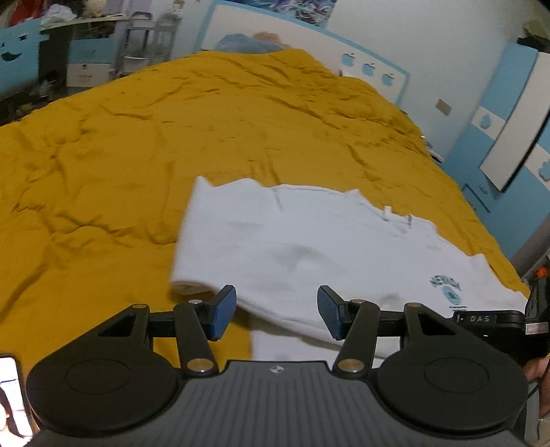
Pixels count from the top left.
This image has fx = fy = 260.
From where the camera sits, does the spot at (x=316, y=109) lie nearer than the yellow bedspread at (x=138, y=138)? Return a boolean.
False
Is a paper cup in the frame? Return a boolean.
False
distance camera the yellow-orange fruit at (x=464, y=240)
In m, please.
No yellow-orange fruit in view, so I can't say.
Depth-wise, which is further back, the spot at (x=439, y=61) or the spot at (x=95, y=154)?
The spot at (x=439, y=61).
